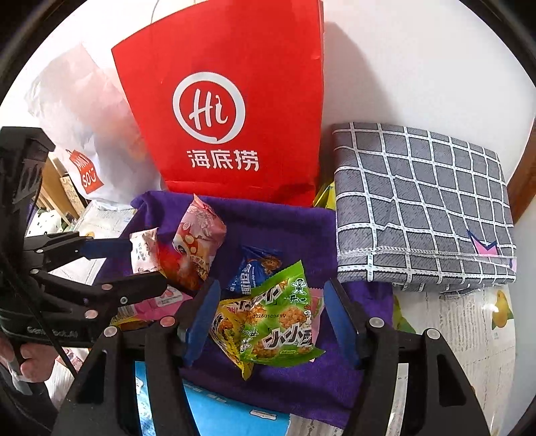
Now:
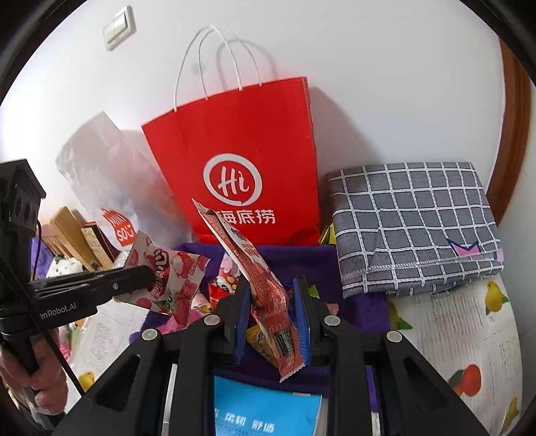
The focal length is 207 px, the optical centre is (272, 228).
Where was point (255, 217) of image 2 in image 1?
[233, 160]
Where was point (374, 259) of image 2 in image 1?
[385, 236]
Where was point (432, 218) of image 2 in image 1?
[453, 202]
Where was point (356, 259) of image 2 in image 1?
[361, 233]
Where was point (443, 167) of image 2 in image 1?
[469, 148]
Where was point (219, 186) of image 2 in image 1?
[191, 116]
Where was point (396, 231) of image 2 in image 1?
[413, 206]
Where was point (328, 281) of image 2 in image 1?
[320, 258]
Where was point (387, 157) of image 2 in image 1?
[408, 120]
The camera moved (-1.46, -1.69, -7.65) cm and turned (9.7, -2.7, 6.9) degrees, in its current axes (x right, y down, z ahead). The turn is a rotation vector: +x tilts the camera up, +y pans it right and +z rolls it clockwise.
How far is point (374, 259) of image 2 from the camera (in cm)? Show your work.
Same point in image 1: (385, 236)
Lens distortion: too large to triangulate
Depth ≈ 25.2 cm
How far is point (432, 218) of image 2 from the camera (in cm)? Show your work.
Same point in image 1: (453, 202)
Lens distortion: too large to triangulate
Depth ≈ 27.7 cm
